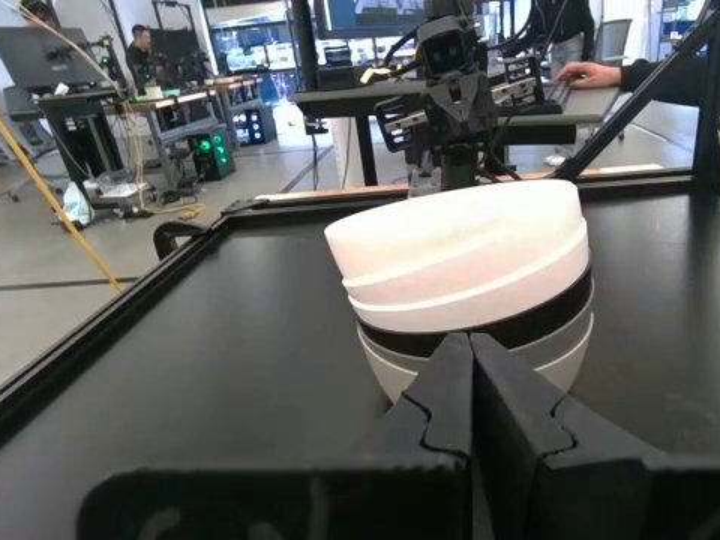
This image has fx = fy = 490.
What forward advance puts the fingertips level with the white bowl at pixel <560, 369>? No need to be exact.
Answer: 14 cm
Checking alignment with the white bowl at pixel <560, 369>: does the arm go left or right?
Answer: right
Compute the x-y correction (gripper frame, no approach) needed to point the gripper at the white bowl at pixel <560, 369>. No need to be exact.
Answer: right by 6 cm, down by 9 cm
